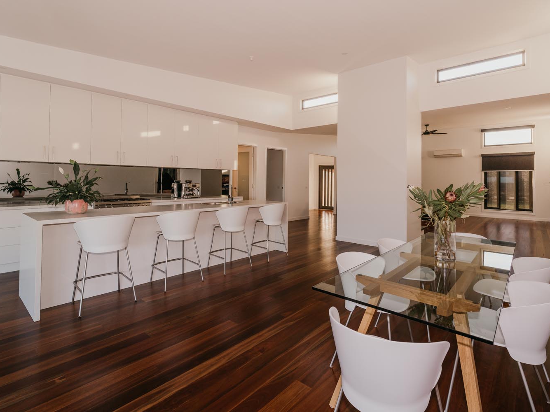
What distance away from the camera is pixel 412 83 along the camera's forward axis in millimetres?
5588

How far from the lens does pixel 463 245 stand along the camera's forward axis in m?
2.79

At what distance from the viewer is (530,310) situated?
148 cm

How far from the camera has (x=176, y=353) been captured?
2.19 m

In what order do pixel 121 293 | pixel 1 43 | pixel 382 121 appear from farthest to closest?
pixel 382 121 > pixel 1 43 > pixel 121 293

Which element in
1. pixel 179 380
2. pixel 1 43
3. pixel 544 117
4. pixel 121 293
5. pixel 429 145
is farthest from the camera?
pixel 429 145

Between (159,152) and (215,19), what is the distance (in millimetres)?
2648

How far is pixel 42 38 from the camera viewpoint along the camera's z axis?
410 cm

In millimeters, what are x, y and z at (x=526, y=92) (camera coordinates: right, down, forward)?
(4040, -1821, 4952)

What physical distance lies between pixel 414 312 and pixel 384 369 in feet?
1.24

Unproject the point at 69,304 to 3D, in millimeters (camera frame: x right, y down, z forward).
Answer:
(-2040, 977, 3005)

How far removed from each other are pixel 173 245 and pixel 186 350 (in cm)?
191

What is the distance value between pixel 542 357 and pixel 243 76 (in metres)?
5.93

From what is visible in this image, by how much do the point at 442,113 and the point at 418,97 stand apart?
0.75m

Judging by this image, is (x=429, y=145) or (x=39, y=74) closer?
(x=39, y=74)

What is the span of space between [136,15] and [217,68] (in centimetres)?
197

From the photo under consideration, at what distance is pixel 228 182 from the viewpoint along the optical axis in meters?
7.15

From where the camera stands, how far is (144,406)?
167 cm

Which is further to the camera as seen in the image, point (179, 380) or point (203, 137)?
point (203, 137)

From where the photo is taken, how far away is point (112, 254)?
3354 mm

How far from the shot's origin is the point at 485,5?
3776 millimetres

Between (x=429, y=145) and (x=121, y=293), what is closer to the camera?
(x=121, y=293)

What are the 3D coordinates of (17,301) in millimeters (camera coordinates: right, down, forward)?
(-2589, 965, 3037)
